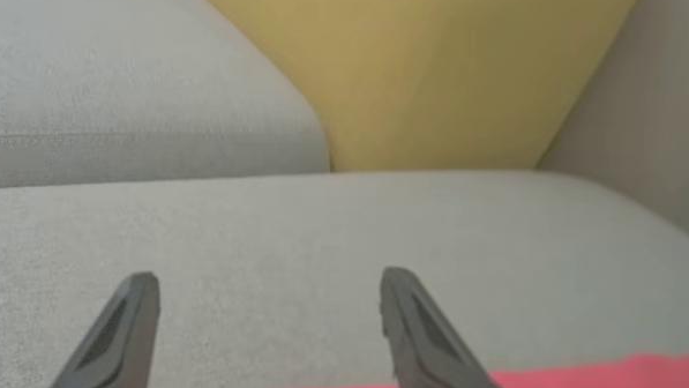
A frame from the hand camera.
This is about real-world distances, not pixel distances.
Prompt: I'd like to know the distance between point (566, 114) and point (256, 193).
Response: about 52.9 cm

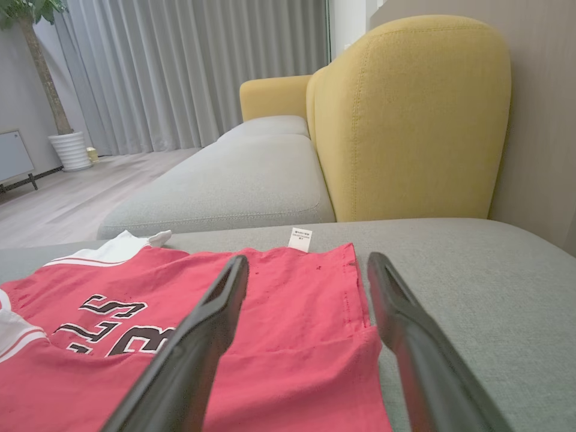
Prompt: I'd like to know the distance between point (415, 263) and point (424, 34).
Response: about 39.2 cm

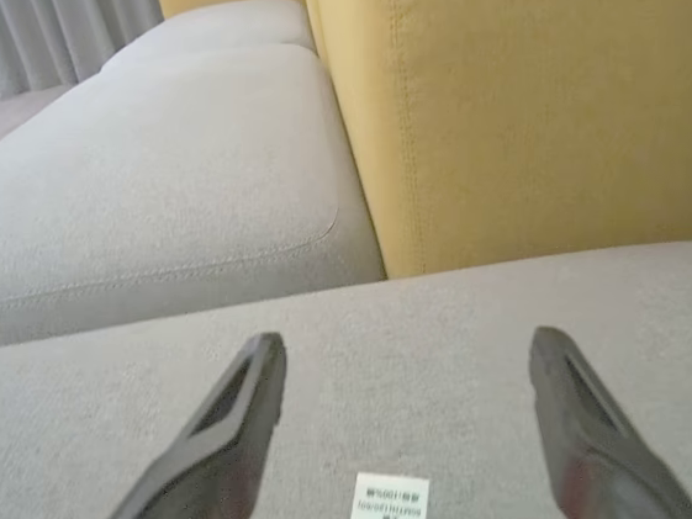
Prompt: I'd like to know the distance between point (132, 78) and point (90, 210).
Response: about 70.9 cm

